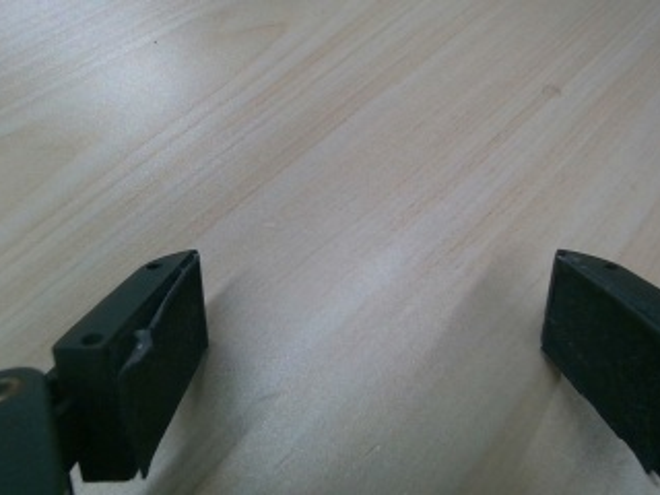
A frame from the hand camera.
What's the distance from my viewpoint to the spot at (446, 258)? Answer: 11.9 cm or so.
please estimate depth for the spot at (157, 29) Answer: About 16.1 cm.
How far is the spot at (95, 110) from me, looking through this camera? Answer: It's about 14.3 cm away.
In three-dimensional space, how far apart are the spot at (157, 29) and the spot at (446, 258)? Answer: About 13.0 cm, straight-line.
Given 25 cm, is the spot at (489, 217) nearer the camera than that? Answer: yep
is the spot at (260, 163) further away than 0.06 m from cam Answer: yep
